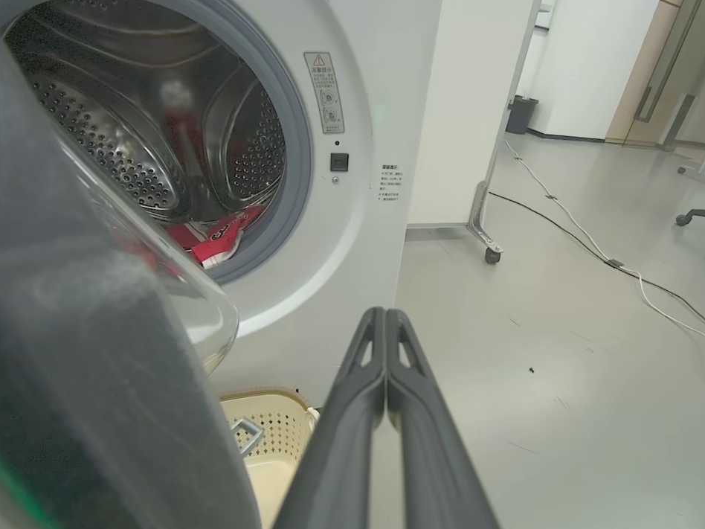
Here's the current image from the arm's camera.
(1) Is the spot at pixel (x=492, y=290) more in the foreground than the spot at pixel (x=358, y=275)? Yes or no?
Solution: No
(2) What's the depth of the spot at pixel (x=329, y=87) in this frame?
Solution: 39.6 cm
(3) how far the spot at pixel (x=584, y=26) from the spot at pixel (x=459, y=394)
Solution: 315.9 cm
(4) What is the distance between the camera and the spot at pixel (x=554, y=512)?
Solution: 55.0 cm
